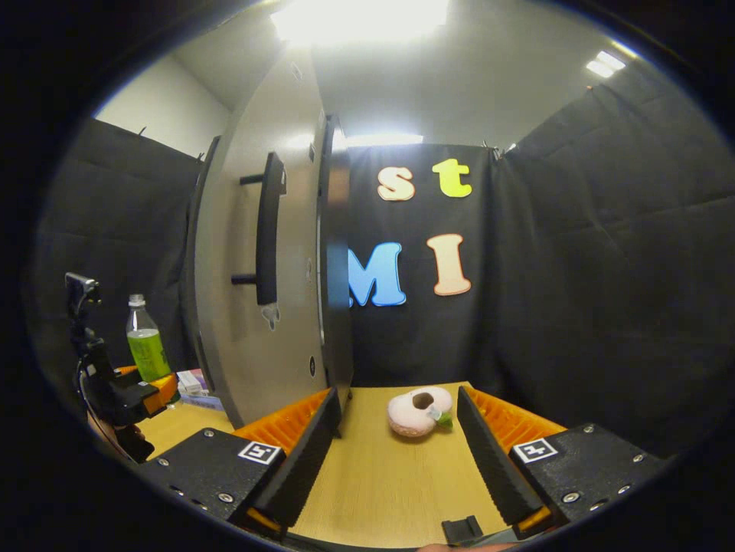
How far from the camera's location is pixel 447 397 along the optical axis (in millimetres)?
530

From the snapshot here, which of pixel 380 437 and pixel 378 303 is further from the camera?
pixel 378 303

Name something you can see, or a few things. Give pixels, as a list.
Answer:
- bottle [145, 349]
- cabinet door [251, 284]

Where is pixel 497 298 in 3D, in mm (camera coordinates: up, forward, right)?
(-101, 874, 513)

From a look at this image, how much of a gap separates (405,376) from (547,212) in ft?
2.91

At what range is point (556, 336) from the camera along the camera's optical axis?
1.925 feet

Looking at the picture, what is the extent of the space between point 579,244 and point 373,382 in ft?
3.03

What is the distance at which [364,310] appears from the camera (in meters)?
0.94

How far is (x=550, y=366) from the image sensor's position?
1.903ft

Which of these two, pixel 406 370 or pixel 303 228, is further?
pixel 406 370

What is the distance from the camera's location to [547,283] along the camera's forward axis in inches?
26.08

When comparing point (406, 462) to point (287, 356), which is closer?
point (287, 356)

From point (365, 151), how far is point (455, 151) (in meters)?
0.50

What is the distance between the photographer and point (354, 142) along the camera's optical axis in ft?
4.16

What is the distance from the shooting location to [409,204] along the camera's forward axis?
1.07m

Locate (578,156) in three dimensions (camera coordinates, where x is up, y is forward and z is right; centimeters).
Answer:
(48.5, 50.0, 69.7)

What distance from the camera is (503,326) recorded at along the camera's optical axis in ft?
2.70

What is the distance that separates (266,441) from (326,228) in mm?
463
